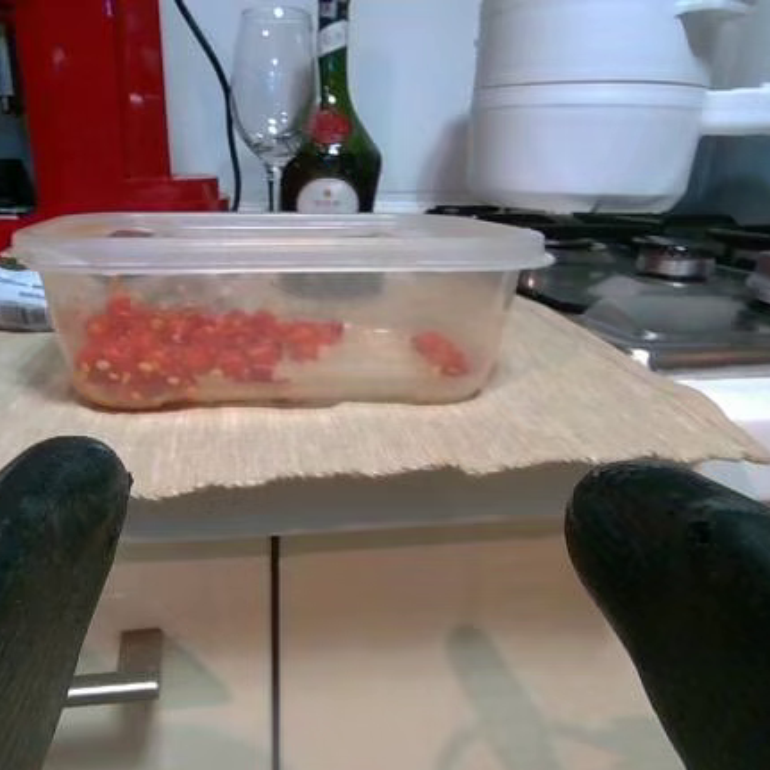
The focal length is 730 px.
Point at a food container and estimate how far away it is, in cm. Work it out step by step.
Position in the image: (177, 308)
Endpoints: (50, 312), (505, 306)
Span in pixels = sqrt((505 - 50)**2 + (312 - 306)**2) = 455 px
True span ~ 15.5 cm
Distance from the camera = focal length * true span / span in pixels = 730 * 15.5 / 455 = 24.9 cm
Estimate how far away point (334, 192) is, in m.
0.66
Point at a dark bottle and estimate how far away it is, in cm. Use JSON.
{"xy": [331, 177], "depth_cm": 65.1}
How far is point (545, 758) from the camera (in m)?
0.33
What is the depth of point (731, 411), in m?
0.27
